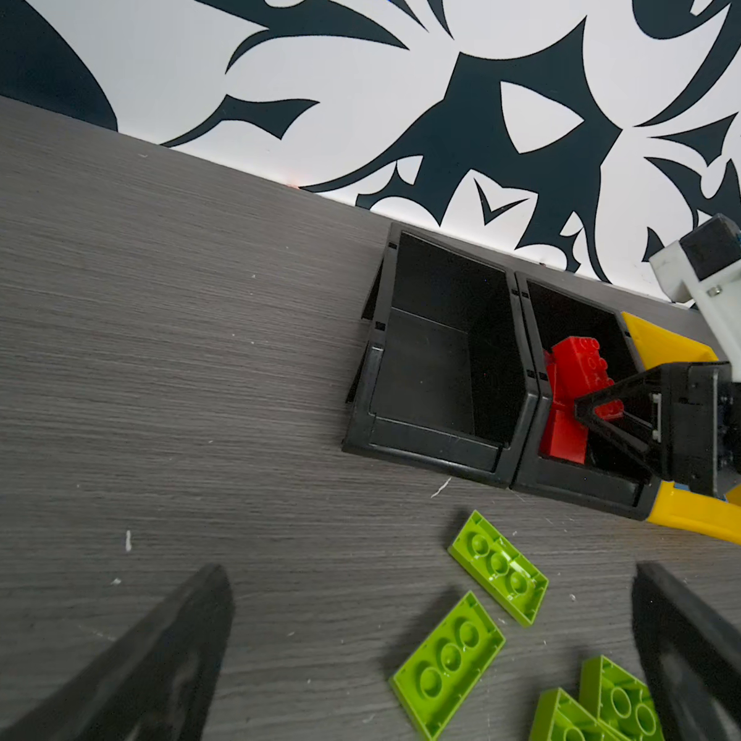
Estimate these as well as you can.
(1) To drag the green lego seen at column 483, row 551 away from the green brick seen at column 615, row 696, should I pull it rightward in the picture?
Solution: No
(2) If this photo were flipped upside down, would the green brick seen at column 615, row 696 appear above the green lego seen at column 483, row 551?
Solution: Yes
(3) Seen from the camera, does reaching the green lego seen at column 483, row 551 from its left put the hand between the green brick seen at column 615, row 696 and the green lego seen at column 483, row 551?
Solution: No
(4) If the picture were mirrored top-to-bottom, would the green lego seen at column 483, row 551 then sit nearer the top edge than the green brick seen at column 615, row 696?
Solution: No
